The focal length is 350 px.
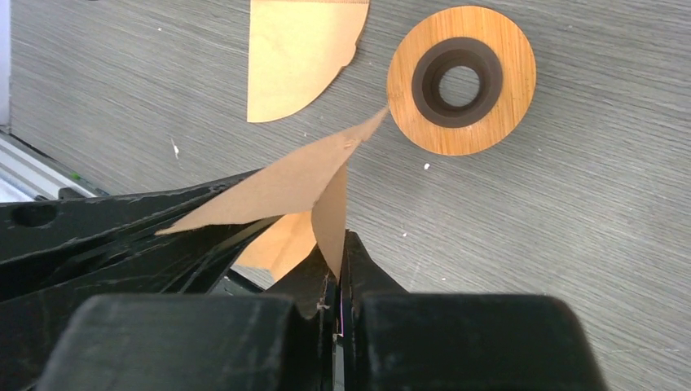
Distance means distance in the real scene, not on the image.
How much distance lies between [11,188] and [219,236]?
56.1cm

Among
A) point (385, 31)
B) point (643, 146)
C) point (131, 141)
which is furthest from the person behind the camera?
point (131, 141)

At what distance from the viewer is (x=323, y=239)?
0.114 m

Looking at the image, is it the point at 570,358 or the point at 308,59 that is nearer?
the point at 570,358

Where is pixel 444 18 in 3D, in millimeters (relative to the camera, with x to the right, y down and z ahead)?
(66, -121, 238)

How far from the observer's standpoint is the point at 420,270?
30.6cm

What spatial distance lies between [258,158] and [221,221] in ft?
0.831

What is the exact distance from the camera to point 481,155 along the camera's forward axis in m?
0.269

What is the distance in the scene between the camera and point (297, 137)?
12.92 inches

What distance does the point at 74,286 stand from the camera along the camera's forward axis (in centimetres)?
9.2

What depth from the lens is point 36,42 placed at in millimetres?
453

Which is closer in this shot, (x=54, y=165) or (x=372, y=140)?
(x=372, y=140)

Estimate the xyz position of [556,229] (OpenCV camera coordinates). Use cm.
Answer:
(15.4, 2.4, 25.8)

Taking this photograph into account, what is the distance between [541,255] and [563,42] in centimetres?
15.1

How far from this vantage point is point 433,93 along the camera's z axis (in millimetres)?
263

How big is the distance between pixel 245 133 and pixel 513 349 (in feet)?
1.145

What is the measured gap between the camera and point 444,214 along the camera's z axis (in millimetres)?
289
